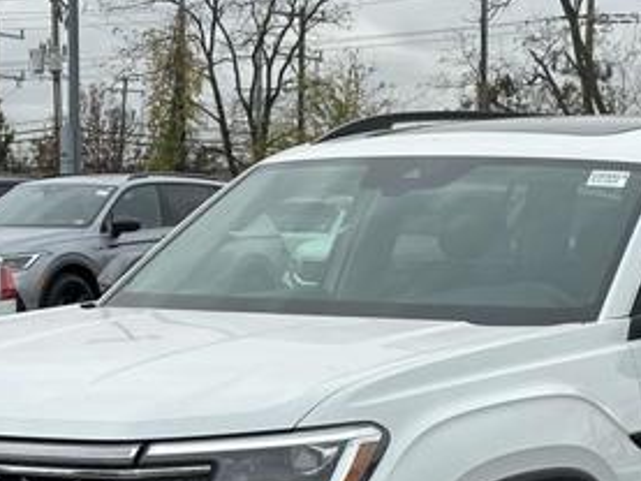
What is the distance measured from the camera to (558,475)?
14.6ft

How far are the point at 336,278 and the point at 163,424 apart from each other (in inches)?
50.8

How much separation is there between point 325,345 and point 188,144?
43701 mm

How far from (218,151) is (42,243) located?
33746mm

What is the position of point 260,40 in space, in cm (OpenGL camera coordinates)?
(-138, 462, -4653)

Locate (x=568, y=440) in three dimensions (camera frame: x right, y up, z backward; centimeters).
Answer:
(56, -46, -449)

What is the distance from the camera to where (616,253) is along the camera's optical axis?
5.00 metres

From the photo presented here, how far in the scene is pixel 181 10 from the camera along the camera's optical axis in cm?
4664

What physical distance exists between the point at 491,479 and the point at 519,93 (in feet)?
146

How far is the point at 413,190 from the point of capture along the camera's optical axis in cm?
549

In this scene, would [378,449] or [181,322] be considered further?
[181,322]

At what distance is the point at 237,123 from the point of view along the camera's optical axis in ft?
158

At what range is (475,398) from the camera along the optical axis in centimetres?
435

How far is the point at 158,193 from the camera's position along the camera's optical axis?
17.3m

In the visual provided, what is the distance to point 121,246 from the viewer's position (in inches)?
634

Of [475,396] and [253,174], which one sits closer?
[475,396]

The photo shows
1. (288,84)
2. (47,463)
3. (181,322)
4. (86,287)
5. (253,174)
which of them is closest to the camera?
(47,463)

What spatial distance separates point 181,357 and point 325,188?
1366 mm

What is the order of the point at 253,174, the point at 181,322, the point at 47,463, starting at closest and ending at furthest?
the point at 47,463 → the point at 181,322 → the point at 253,174

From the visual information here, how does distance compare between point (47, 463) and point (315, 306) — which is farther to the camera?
point (315, 306)

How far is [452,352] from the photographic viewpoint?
4413 mm

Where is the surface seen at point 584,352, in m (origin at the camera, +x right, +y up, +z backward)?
(0.63, -0.27, -4.68)

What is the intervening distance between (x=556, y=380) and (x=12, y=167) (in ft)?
228
